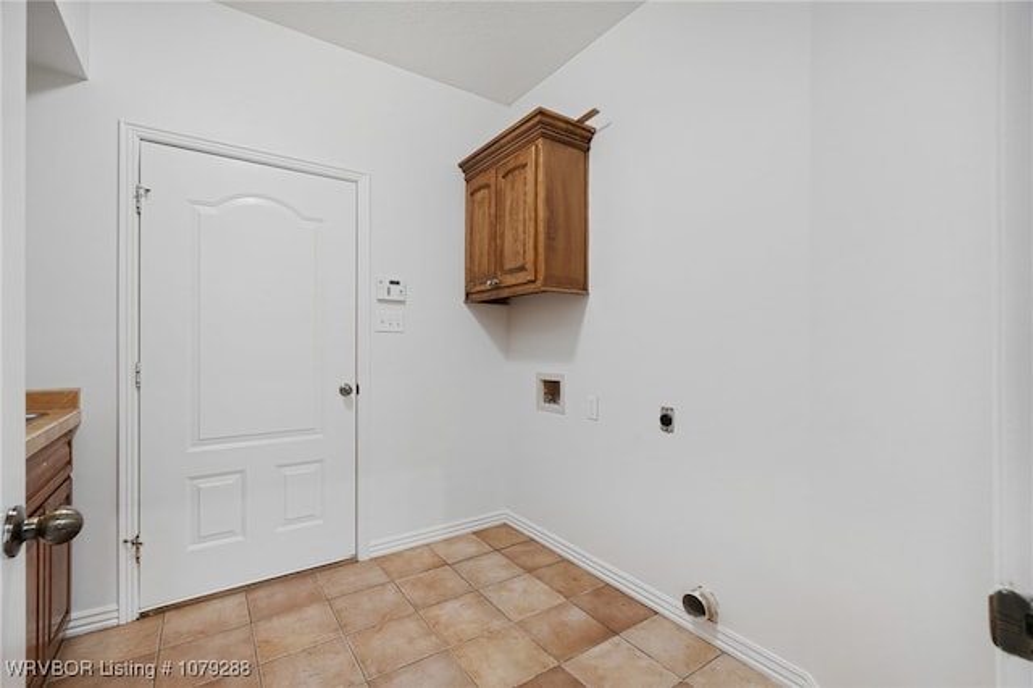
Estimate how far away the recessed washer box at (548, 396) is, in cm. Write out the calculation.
Opposite edges: (550, 374), (550, 412)
True size: about 21.8 cm
Apparent size = 412 - 374 = 38 px
Focal length: about 470 px
Distance from the camera = focal length * true size / apparent size = 470 * 21.8 / 38 = 269.6 cm
